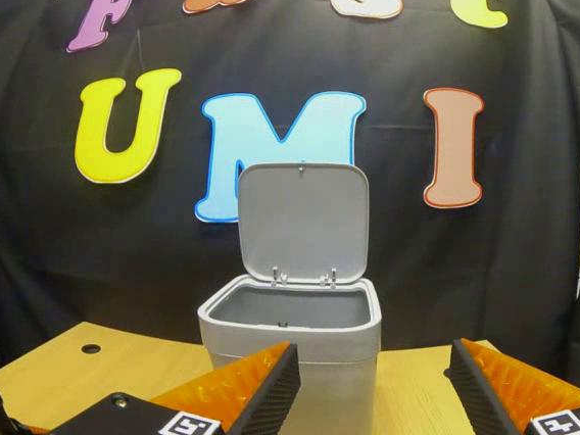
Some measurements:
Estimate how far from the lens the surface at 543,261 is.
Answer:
Close to 58.3 centimetres.
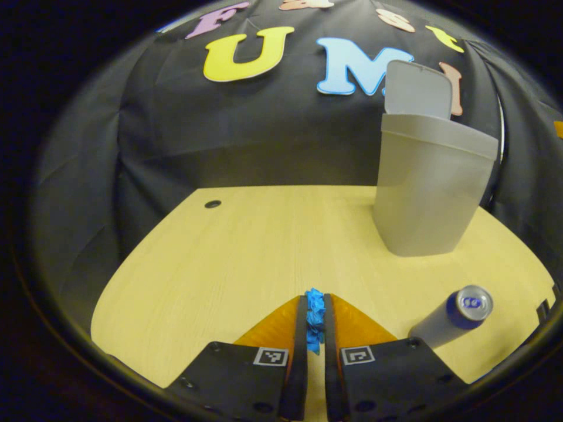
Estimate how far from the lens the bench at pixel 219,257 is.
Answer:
Close to 36.3 centimetres.
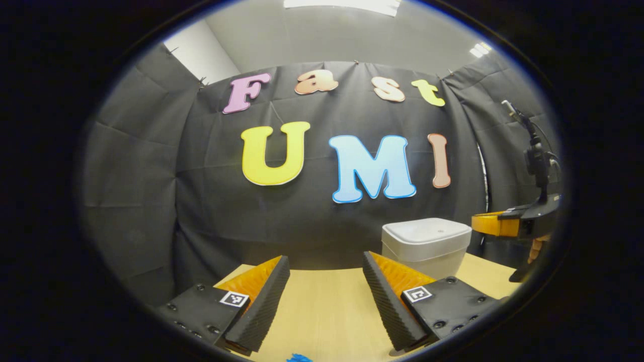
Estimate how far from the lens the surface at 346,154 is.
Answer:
Close to 71.7 centimetres.
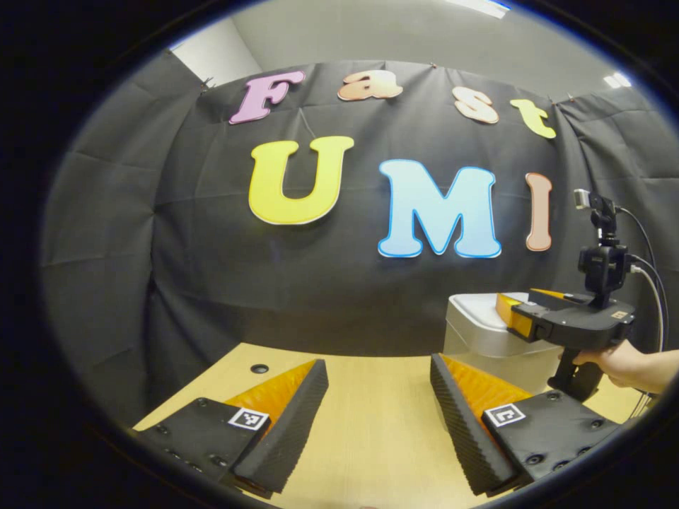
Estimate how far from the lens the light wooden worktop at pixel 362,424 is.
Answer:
Close to 35.1 centimetres.
